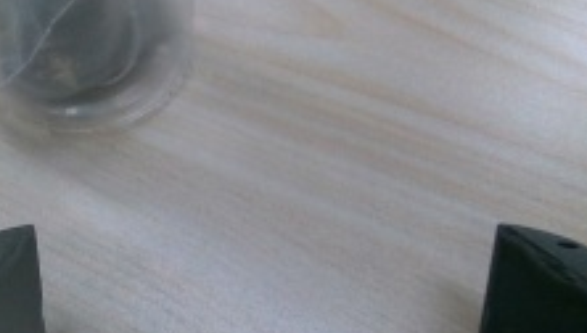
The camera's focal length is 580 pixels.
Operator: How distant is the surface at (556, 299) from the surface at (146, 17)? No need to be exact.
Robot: ~87 millimetres
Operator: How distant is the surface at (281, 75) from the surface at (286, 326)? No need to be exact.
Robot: ~61 millimetres
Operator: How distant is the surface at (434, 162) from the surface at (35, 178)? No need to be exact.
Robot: ~85 millimetres
